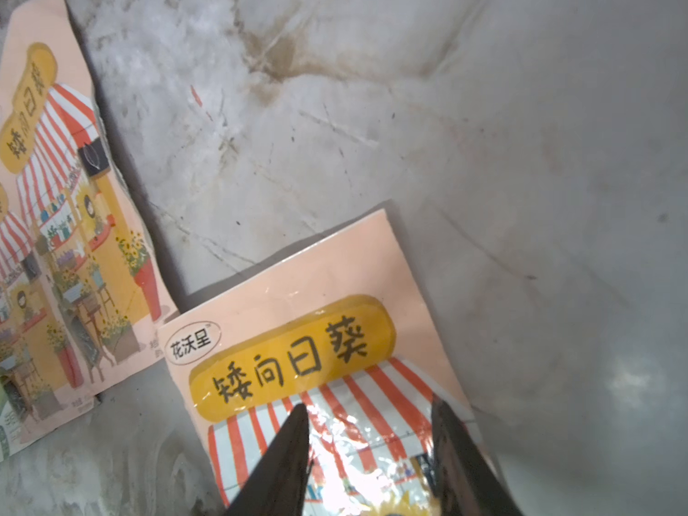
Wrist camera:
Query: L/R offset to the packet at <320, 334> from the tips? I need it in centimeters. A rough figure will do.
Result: Left by 2 centimeters
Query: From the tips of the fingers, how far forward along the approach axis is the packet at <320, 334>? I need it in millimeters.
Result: 17 millimeters
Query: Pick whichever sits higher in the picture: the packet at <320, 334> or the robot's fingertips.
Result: The packet at <320, 334>
